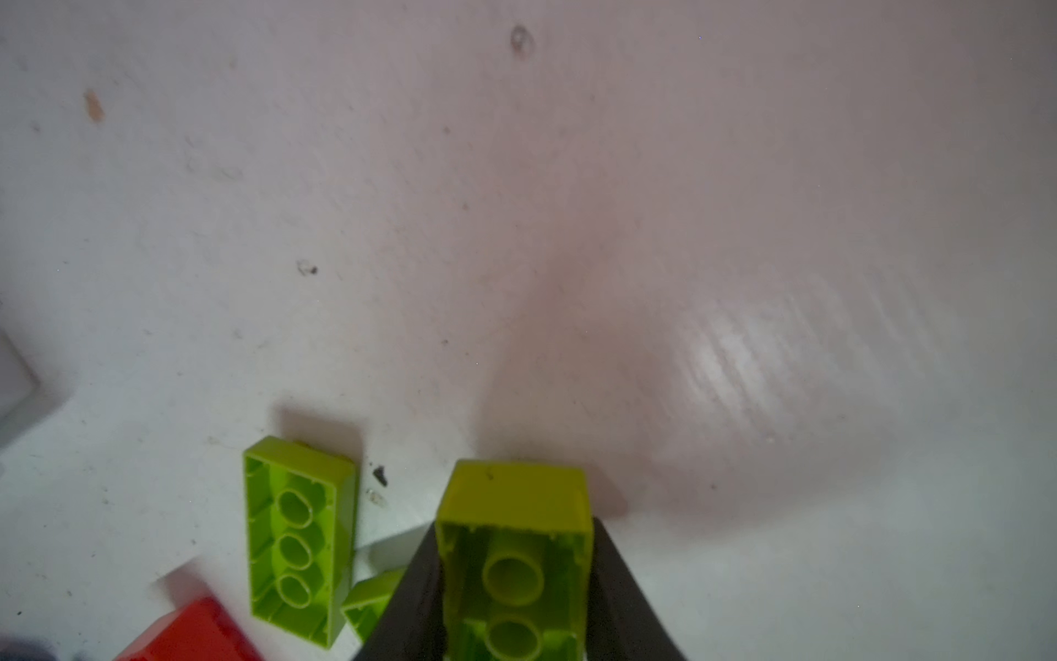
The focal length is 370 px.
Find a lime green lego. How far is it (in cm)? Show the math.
Position in the image: (515, 529)
Opposite edges: (441, 560), (591, 560)
Apparent size = 591 − 441 = 150 px
Real size ≈ 3.1 cm
Depth = focal length × real size ÷ apparent size = 370 × 3.1 ÷ 150 = 7.6 cm
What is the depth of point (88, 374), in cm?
13.6
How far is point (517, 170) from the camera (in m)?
0.085
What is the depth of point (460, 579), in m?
0.080
